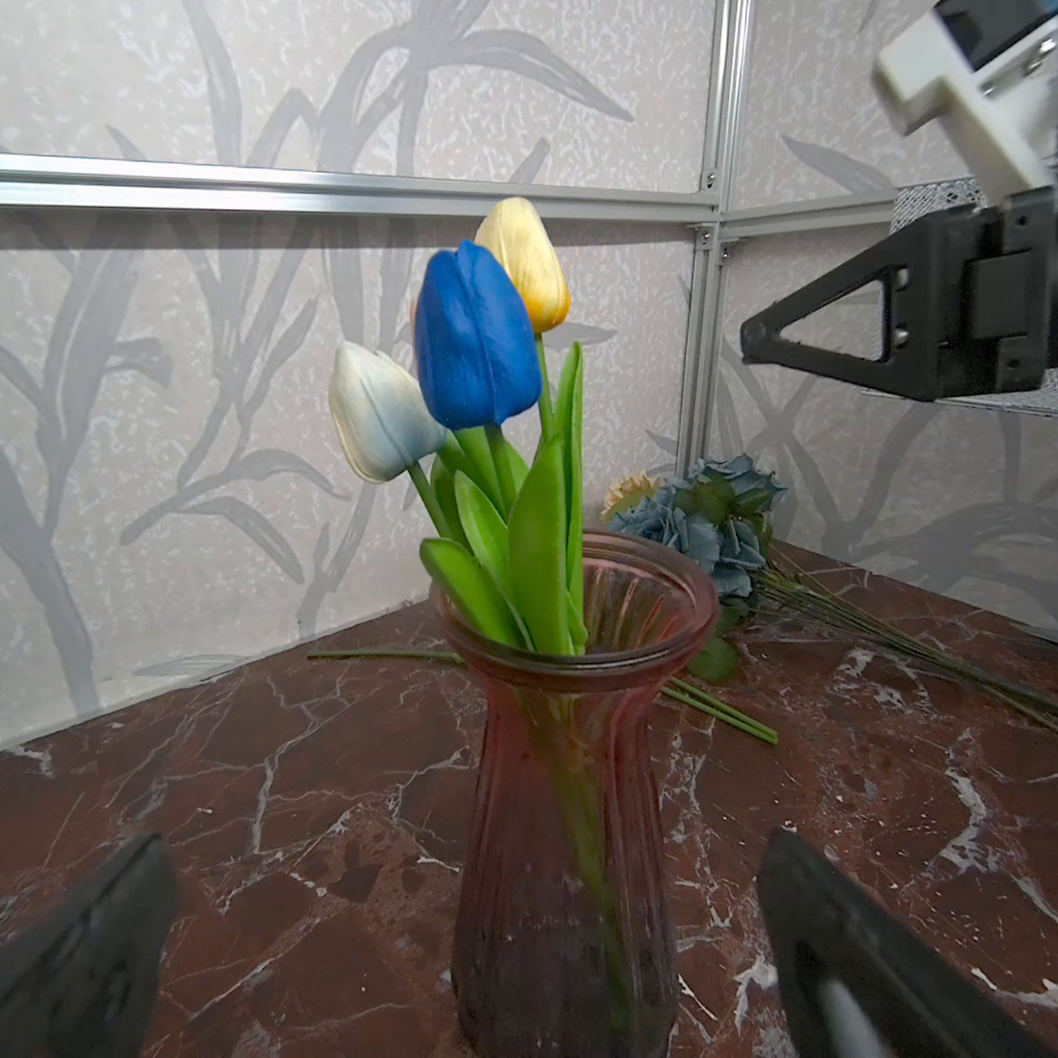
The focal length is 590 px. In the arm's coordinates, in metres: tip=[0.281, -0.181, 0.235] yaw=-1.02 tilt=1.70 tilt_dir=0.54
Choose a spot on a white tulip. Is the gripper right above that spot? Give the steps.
White tulip: pixel (389, 431)
Where the gripper would land: below the image
Error right in the image ~ -0.022 m
Error up in the image ~ 0.115 m
Image right, in the arm's axes = (cos(yaw), sin(yaw)) = (cos(-1.02), sin(-1.02)) = (0.523, -0.852)
Image up, in the arm's axes = (-sin(yaw), cos(yaw)) = (0.852, 0.523)
Move = error right * image right + error up * image up = -0.022 * (0.523, -0.852) + 0.115 * (0.852, 0.523) = (0.086, 0.079) m
Target = tip + move = (0.281, -0.181) + (0.086, 0.079) = (0.367, -0.102) m
Length of the move = sqrt(0.086**2 + 0.079**2) = 0.117 m
Lined up (within 0.02 m)? 0.117 >= 0.02, so no
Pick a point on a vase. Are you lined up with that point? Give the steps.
Vase: pixel (565, 979)
Where the gripper would land: below the image
Error right in the image ~ 0.031 m
Error up in the image ~ 0.087 m
Image right, in the arm's axes = (cos(yaw), sin(yaw)) = (cos(-1.02), sin(-1.02)) = (0.523, -0.852)
Image up, in the arm's axes = (-sin(yaw), cos(yaw)) = (0.852, 0.523)
Move = error right * image right + error up * image up = 0.031 * (0.523, -0.852) + 0.087 * (0.852, 0.523) = (0.090, 0.019) m
Target = tip + move = (0.281, -0.181) + (0.090, 0.019) = (0.371, -0.162) m
Length of the move = sqrt(0.090**2 + 0.019**2) = 0.092 m
Lined up (within 0.02 m)? 0.092 >= 0.02, so no
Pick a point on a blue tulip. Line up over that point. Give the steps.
Blue tulip: pixel (477, 361)
Where the gripper would land: below the image
Error right in the image ~ 0.006 m
Error up in the image ~ 0.068 m
Image right, in the arm's axes = (cos(yaw), sin(yaw)) = (cos(-1.02), sin(-1.02)) = (0.523, -0.852)
Image up, in the arm's axes = (-sin(yaw), cos(yaw)) = (0.852, 0.523)
Move = error right * image right + error up * image up = 0.006 * (0.523, -0.852) + 0.068 * (0.852, 0.523) = (0.061, 0.030) m
Target = tip + move = (0.281, -0.181) + (0.061, 0.030) = (0.342, -0.151) m
Length of the move = sqrt(0.061**2 + 0.030**2) = 0.068 m
Lined up before the move (within 0.02 m)? 0.068 >= 0.02, so no
